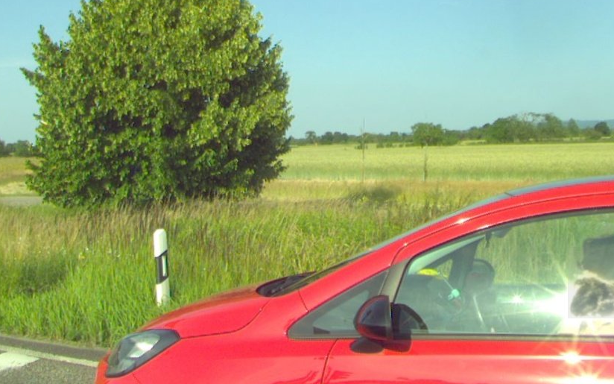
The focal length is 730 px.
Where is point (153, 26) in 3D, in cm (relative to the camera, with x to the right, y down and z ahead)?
(-359, -371, 1665)

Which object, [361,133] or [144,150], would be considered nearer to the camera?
[144,150]

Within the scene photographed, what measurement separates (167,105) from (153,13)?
87.9 inches

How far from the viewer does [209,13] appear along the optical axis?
1819cm

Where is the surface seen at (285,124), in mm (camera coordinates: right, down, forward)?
(-609, -1701, 19345)

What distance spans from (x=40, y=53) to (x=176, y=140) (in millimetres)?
4110

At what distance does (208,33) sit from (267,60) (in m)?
2.14

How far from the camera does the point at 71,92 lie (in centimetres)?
1687

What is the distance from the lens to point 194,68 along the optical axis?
668 inches

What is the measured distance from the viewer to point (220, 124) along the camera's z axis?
17220mm

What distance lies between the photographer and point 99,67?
16.6 metres

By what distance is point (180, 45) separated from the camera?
16660 millimetres

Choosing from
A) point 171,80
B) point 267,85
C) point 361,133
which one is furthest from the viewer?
point 361,133

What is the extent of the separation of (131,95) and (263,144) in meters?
3.81

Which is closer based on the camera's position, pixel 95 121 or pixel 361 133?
pixel 95 121

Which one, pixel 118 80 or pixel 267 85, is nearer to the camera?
pixel 118 80

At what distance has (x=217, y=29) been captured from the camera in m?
17.9

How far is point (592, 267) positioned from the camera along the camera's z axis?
267cm

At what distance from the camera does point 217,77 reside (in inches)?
676

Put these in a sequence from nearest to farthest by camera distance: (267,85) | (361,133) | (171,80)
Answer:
(171,80) → (267,85) → (361,133)

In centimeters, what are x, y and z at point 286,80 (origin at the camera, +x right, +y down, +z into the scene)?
(-60, -284, 1942)

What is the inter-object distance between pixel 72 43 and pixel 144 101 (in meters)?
2.19

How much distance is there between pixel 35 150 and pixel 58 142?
43.1 inches
